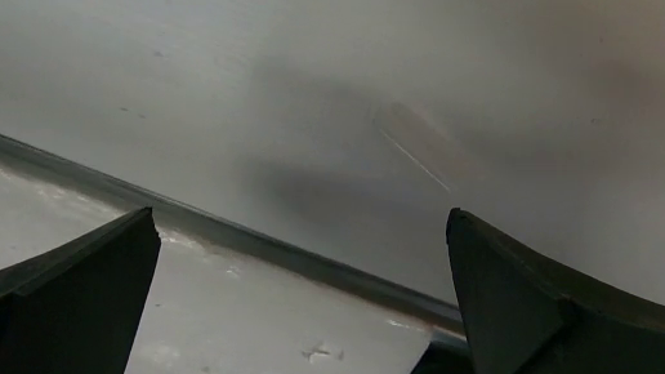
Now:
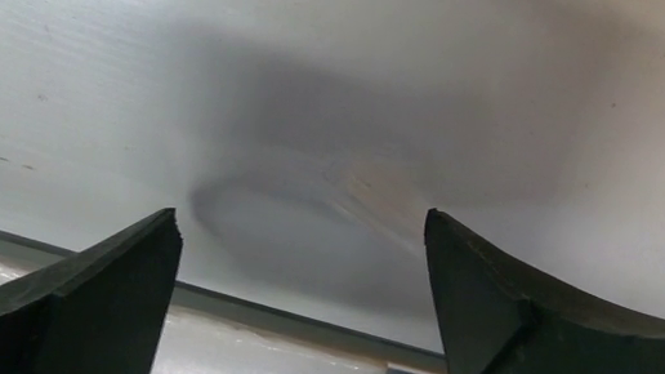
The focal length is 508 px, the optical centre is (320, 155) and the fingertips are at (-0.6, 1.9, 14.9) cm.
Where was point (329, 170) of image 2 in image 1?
[378, 118]
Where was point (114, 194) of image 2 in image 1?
[202, 139]
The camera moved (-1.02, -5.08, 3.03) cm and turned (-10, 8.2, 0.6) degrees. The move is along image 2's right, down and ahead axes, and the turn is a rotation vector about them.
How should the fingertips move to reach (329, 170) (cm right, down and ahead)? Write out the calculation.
Match in image 1: (378, 118)
Lens distortion: small
Without the rotation = (378, 118) rotated by (10, -8.2, -0.6) degrees = (305, 27)
Parallax in y = 27 - 170 = -143 px
Pixels from centre = 27 - 155 = -128 px
Depth = (focal length * move down - pixels from centre * move ahead) / parallax = (508 * (-5.08) - (-128) * 3.03) / (-143) = (-2580.64 - (-387.84)) / (-143) = -2192.8 / (-143) = 15.3 cm
Right of the camera = (x - centre x) * depth / focal length = (329 - 320) * 15.3 / 508 = 0.3 cm
Down from the camera = (y - centre y) * depth / focal length = (170 - 155) * 15.3 / 508 = 0.5 cm
Offset = (right, down, depth) - fingertips = (0.3, 0.5, 15.3) - (-0.6, 1.9, 14.9) = (0.9, -1.4, 0.4) cm
Would the fingertips close on that exact spot? maybe
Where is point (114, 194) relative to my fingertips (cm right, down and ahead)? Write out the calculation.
Match in image 1: (202, 139)
Lens distortion: small
Without the rotation = (202, 139) rotated by (10, -8.2, -0.6) degrees = (118, 48)
Parallax in y = 48 - 194 = -146 px
Pixels from centre = 48 - 155 = -107 px
Depth = (focal length * move down - pixels from centre * move ahead) / parallax = (508 * (-5.08) - (-107) * 3.03) / (-146) = (-2580.64 - (-324.21)) / (-146) = -2256.43 / (-146) = 15.5 cm
Right of the camera = (x - centre x) * depth / focal length = (114 - 320) * 15.5 / 508 = -6.3 cm
Down from the camera = (y - centre y) * depth / focal length = (194 - 155) * 15.5 / 508 = 1.2 cm
Offset = (right, down, depth) - fingertips = (-6.3, 1.2, 15.5) - (-0.6, 1.9, 14.9) = (-5.7, -0.7, 0.6) cm
Would the fingertips close on that exact spot? no
